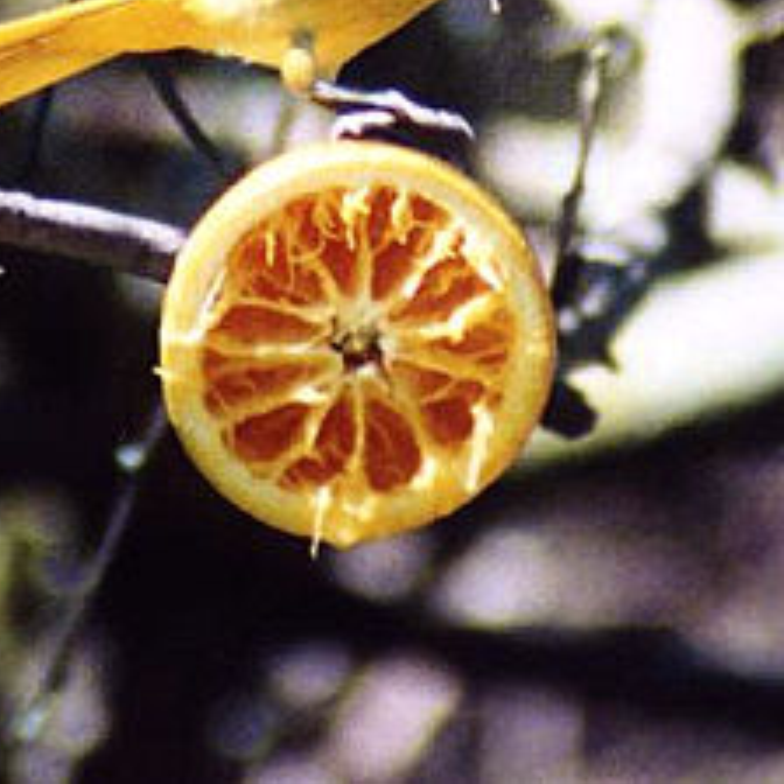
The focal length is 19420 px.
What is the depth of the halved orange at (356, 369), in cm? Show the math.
Edges: (349, 139), (349, 548)
Actual size ≈ 7.7 cm
Size in the image = 548 - 139 = 409 px
Depth = focal length · actual size / size in the image = 19420 · 7.7 / 409 = 365.6 cm
